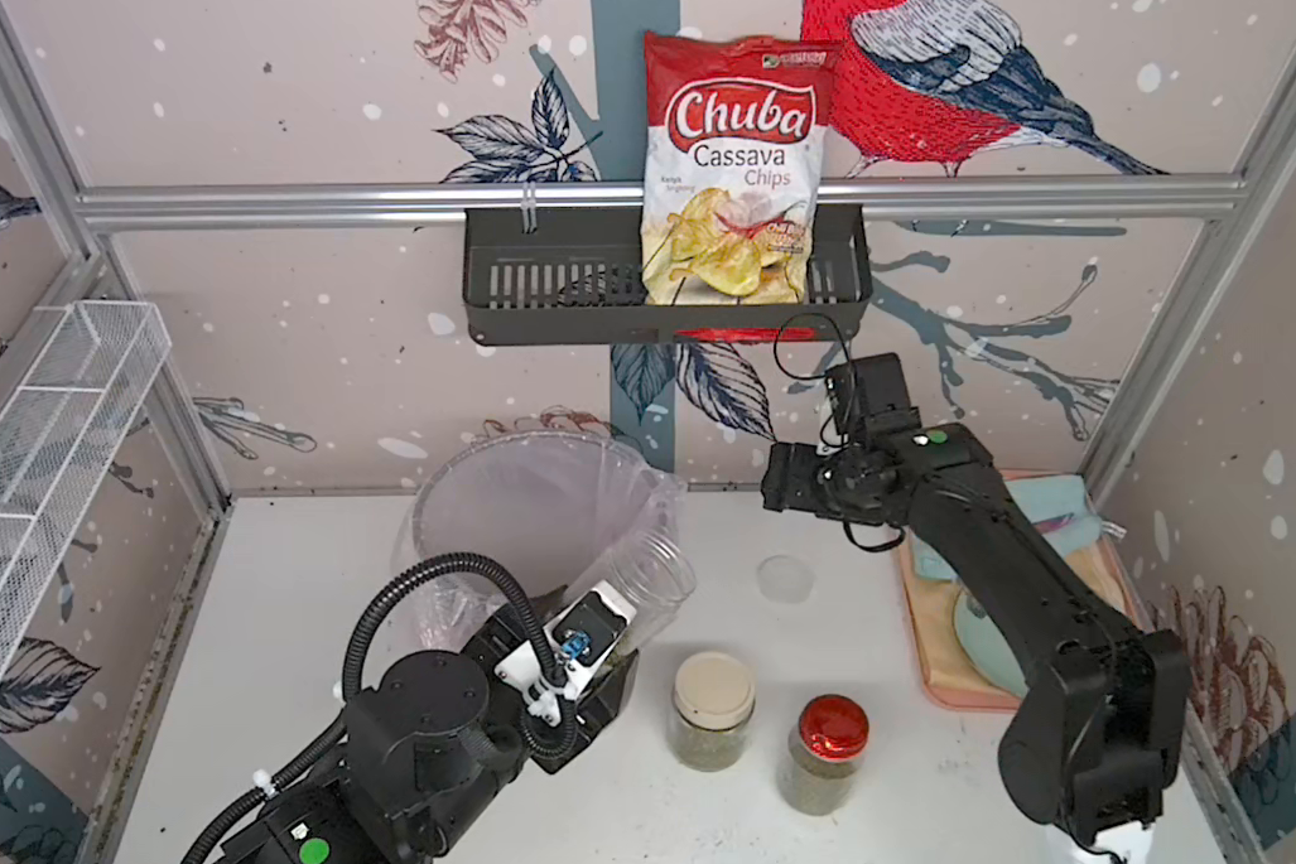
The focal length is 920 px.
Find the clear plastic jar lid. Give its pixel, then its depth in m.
(783, 579), 1.154 m
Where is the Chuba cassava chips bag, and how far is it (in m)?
(735, 124), 0.858 m
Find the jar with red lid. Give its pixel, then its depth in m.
(824, 753), 0.849 m
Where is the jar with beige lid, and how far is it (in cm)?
(713, 696), 90.1 cm
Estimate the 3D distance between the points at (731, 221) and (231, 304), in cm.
59.2
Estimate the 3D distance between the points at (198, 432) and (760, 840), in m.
0.876
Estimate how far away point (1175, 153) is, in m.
0.937
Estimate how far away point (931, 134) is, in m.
0.940
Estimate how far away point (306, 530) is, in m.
1.255
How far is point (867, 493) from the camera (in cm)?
73.9
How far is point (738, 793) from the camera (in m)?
0.956
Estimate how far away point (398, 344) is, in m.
1.130
